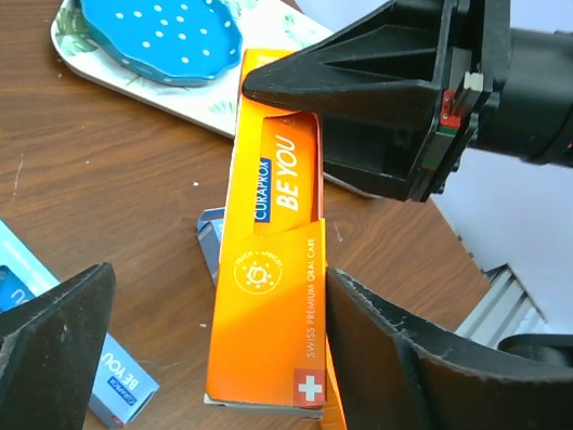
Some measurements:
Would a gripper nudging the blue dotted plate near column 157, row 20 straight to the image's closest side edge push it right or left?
Left.
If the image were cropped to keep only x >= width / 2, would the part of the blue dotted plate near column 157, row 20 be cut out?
Yes.
